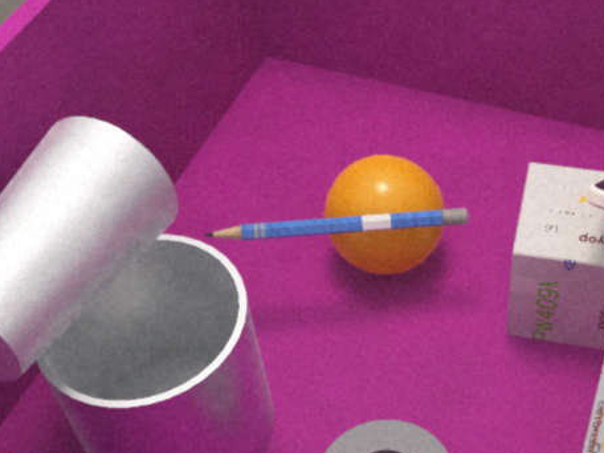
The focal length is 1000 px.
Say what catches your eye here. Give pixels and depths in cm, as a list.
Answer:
- cup (48, 248): 39.3 cm
- mug (158, 355): 53.1 cm
- pencil (345, 224): 50.2 cm

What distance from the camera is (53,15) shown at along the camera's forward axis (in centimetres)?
47.4

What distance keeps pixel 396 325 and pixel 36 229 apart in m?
0.211

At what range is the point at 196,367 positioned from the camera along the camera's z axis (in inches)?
20.60

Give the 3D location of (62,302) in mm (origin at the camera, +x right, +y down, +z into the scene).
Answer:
(-92, 29, 396)

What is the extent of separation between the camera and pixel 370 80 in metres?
0.666

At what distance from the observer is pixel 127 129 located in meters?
0.556

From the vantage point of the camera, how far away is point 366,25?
63.4 centimetres

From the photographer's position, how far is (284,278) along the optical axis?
1.840 ft

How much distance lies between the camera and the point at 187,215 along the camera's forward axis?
0.601 metres

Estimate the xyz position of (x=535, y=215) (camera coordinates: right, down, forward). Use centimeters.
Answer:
(11.4, -0.6, 48.3)

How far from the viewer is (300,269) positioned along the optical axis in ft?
1.851
